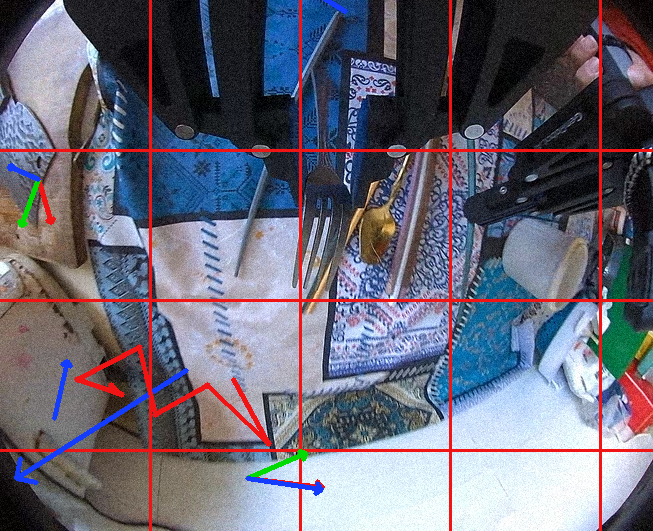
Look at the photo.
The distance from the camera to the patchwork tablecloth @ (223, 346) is 228 millimeters.
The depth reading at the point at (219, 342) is 225 millimeters.
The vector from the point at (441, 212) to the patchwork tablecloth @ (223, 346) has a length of 253 millimeters.
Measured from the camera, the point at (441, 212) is 222 millimeters away.
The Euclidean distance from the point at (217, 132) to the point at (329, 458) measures 350 millimeters.
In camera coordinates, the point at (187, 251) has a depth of 183 millimeters.
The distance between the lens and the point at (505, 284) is 292 millimeters.
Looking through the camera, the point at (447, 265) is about 251 millimeters away.
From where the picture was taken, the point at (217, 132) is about 69 millimeters away.
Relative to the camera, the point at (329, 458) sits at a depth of 252 millimeters.
